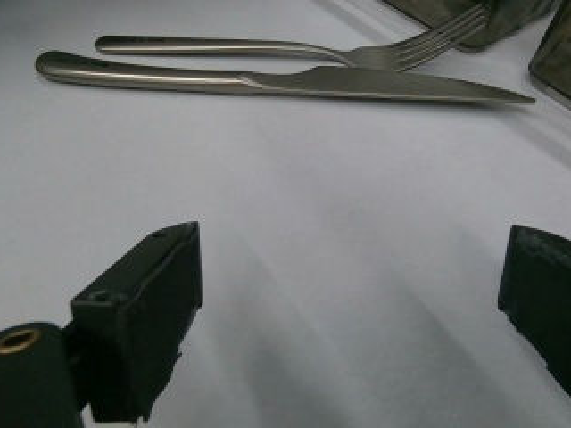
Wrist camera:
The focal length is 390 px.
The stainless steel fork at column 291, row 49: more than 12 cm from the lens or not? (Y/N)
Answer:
Y
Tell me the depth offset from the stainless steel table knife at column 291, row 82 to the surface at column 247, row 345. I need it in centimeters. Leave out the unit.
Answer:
-6.1
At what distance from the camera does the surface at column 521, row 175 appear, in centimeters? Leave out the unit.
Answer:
14.4
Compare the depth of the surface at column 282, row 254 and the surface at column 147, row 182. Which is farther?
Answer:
surface at column 147, row 182
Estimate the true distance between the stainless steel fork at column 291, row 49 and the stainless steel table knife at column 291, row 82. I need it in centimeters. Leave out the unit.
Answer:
2.8
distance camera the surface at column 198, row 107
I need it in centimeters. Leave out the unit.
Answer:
17.7
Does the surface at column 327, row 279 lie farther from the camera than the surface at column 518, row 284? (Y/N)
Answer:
Y
